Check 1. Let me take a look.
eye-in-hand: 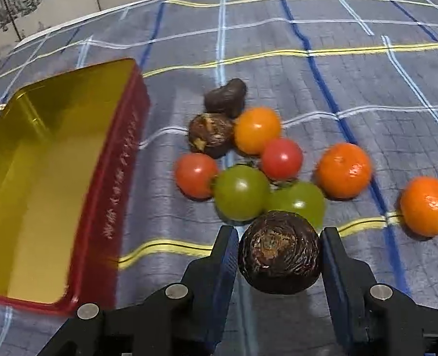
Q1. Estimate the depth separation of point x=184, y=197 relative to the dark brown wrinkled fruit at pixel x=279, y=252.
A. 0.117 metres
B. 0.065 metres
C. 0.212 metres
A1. A

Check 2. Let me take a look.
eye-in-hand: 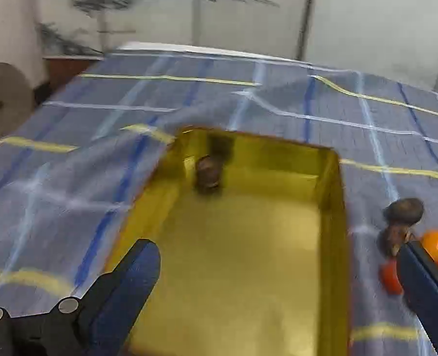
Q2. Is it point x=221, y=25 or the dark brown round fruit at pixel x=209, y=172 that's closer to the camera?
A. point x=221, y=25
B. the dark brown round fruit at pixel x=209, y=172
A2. B

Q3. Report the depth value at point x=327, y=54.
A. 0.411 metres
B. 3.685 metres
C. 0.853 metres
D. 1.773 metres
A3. C

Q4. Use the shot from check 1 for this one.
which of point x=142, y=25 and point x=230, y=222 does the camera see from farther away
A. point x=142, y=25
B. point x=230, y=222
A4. A

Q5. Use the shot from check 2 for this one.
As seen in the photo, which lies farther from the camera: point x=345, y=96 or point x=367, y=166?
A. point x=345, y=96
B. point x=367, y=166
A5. A

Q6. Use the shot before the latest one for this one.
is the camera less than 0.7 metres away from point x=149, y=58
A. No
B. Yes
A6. B

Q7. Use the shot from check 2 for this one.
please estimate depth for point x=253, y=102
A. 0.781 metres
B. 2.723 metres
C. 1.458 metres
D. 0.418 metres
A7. D

